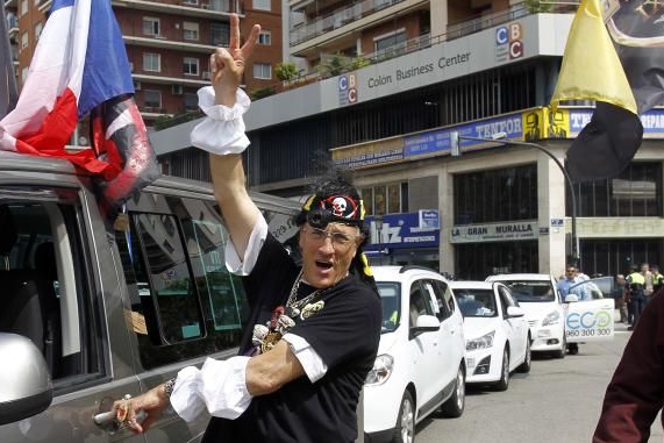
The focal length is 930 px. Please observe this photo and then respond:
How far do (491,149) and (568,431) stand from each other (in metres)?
31.8

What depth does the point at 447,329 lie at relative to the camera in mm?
10692

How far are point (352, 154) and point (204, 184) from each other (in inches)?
1739

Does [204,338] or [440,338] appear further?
[440,338]

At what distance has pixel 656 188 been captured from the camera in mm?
40167

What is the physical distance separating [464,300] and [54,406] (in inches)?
495

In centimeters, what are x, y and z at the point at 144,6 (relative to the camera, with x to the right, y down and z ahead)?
(-1574, -1808, 7781)

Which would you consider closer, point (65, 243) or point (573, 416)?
point (65, 243)

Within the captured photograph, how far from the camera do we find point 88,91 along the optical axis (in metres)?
3.42

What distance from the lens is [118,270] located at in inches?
120

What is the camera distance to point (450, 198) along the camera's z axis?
43720mm

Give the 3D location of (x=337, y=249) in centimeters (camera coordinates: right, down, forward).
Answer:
(2, 9, 291)

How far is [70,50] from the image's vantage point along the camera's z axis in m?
3.49

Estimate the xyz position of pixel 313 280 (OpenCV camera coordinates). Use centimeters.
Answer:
(-6, 19, 293)

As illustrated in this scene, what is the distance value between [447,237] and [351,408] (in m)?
41.4

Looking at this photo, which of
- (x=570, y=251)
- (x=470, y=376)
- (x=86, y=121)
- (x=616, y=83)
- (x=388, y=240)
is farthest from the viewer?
(x=388, y=240)

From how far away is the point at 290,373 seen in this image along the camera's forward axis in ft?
8.89

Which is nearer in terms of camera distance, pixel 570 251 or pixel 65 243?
pixel 65 243

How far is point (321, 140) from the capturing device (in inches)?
2036

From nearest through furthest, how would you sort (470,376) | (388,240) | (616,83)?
1. (616,83)
2. (470,376)
3. (388,240)

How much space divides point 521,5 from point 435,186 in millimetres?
8807

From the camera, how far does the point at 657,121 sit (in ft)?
129

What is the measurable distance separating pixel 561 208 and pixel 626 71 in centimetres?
3474
